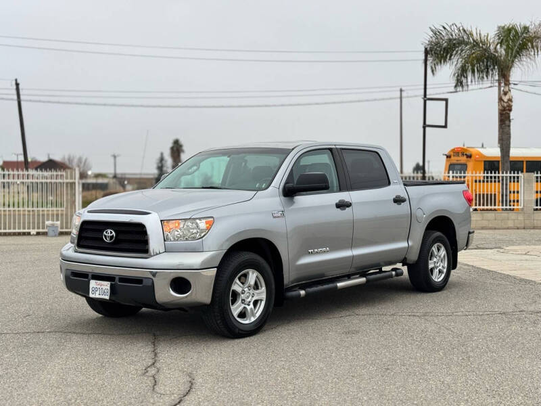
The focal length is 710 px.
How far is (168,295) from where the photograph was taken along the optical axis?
6262 millimetres

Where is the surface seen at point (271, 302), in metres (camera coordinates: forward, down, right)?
(6.93, 0.97, 0.01)

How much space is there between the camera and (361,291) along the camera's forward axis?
963 cm

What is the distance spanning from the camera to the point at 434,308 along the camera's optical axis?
838cm

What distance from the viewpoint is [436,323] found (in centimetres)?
745

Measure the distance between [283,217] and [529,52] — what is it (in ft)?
73.8

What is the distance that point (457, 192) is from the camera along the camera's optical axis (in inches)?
391

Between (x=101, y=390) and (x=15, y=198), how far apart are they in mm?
17070

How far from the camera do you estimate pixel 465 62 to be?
88.4 ft

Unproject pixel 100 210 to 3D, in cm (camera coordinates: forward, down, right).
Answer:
(679, 7, -163)

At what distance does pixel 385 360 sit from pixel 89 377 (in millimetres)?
2409

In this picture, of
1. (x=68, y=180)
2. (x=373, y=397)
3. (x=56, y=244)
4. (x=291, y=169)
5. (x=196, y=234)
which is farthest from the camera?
(x=68, y=180)

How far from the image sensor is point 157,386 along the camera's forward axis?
5238 millimetres

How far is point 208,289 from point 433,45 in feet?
77.6

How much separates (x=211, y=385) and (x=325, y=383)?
0.85 metres

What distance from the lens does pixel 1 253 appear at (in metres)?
15.4

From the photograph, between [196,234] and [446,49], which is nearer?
[196,234]

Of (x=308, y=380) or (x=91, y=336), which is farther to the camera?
(x=91, y=336)

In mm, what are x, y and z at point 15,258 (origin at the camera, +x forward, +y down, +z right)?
(14164, 1113, -5081)

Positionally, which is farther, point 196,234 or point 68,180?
point 68,180

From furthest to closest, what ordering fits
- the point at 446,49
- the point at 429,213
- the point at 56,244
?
1. the point at 446,49
2. the point at 56,244
3. the point at 429,213

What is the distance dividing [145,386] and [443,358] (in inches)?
98.7

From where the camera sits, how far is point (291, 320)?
7660 mm
